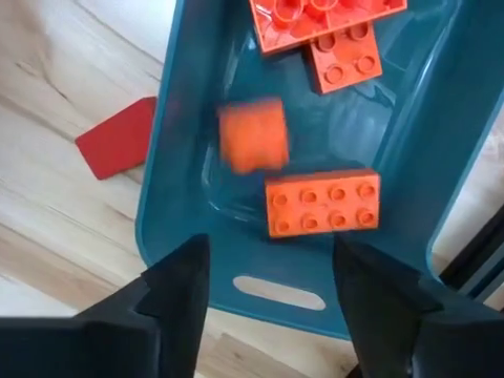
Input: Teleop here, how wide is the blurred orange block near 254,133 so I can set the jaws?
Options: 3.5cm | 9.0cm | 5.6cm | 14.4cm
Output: 3.5cm
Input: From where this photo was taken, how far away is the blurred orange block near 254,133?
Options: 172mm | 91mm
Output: 172mm
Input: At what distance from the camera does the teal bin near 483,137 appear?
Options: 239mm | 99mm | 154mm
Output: 154mm
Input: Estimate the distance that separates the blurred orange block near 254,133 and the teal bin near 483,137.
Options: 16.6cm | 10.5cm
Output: 10.5cm
